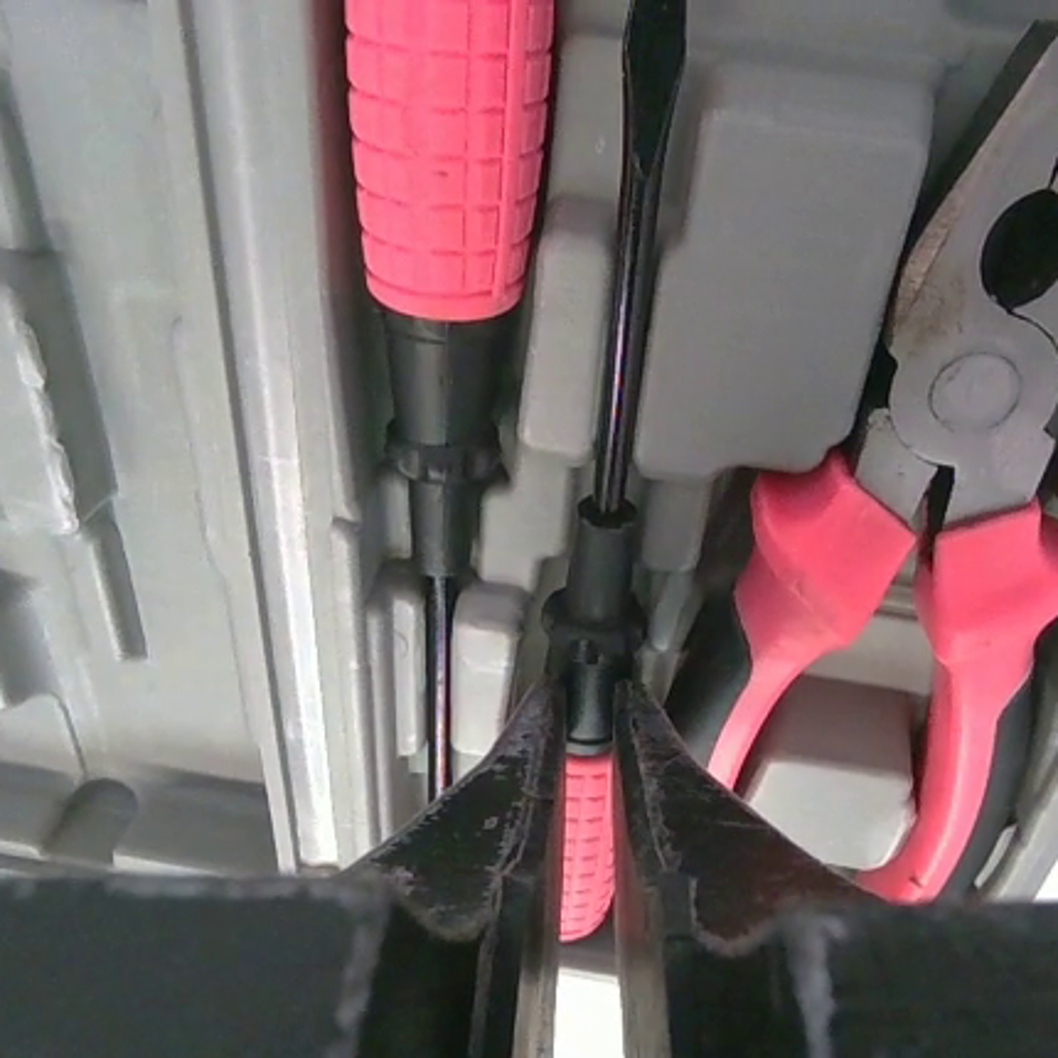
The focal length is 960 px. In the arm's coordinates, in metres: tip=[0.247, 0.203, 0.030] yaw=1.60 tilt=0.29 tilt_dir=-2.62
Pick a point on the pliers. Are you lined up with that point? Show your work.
Pliers: at (1005, 276)
Going straight down, the gripper lands at: (588, 698)
Gap right in the image ~ 0.047 m
Gap up in the image ~ 0.068 m
Image right, in the arm's axes = (cos(yaw), sin(yaw)) = (cos(1.60), sin(1.60)) = (-0.029, 1.000)
Image up, in the arm's axes = (-sin(yaw), cos(yaw)) = (-1.000, -0.029)
Move = gap right * image right + gap up * image up = 0.047 * (-0.029, 1.000) + 0.068 * (-1.000, -0.029) = (-0.069, 0.045) m
New position = tip + move = (0.247, 0.203) + (-0.069, 0.045) = (0.178, 0.248) m
Distance to move = sqrt((-0.069)**2 + 0.045**2) = 0.082 m
Lined up (within 0.02 m)? 0.082 >= 0.02, so no
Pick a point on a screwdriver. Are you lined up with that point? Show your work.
Screwdriver: at (449, 75)
Going straight down, the gripper lands at: (588, 698)
Gap right in the image ~ -0.014 m
Gap up in the image ~ 0.086 m
Image right, in the arm's axes = (cos(yaw), sin(yaw)) = (cos(1.60), sin(1.60)) = (-0.029, 1.000)
Image up, in the arm's axes = (-sin(yaw), cos(yaw)) = (-1.000, -0.029)
Move = gap right * image right + gap up * image up = -0.014 * (-0.029, 1.000) + 0.086 * (-1.000, -0.029) = (-0.086, -0.016) m
New position = tip + move = (0.247, 0.203) + (-0.086, -0.016) = (0.161, 0.187) m
Distance to move = sqrt((-0.086)**2 + (-0.016)**2) = 0.087 m
Lined up (within 0.02 m)? 0.087 >= 0.02, so no
